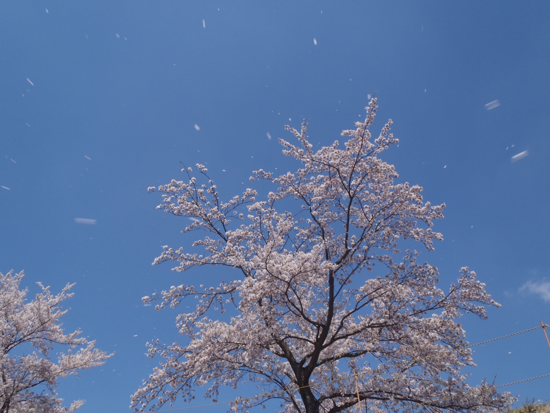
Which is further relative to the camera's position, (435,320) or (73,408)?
(73,408)

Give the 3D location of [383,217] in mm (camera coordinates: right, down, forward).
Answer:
(3445, 333, 10039)

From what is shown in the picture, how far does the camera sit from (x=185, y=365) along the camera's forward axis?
1036 centimetres

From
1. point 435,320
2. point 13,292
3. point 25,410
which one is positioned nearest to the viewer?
point 435,320

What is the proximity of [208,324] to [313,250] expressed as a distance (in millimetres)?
5194

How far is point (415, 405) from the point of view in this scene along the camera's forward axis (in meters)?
9.16

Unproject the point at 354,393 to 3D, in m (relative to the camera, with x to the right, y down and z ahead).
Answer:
(2.45, 5.76, 9.77)

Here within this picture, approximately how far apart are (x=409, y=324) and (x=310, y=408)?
379 cm

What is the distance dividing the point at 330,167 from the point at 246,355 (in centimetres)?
635

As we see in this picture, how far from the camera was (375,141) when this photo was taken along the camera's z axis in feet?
33.5

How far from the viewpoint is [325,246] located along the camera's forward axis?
10.2 meters

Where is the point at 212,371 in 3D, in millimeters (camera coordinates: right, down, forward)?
(-2016, 5336, 10305)

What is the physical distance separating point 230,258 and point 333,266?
3269 millimetres

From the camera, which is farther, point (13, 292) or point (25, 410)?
point (13, 292)

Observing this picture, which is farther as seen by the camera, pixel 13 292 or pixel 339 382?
pixel 13 292

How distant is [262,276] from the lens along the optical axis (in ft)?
28.4

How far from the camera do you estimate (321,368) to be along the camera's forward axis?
12203 mm

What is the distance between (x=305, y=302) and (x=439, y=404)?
465cm

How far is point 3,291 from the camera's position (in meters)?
15.7

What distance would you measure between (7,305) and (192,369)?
10.6m

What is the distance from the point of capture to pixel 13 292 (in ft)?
52.0

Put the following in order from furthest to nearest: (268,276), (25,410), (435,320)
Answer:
(25,410)
(435,320)
(268,276)

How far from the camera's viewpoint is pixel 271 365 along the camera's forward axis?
1080 centimetres
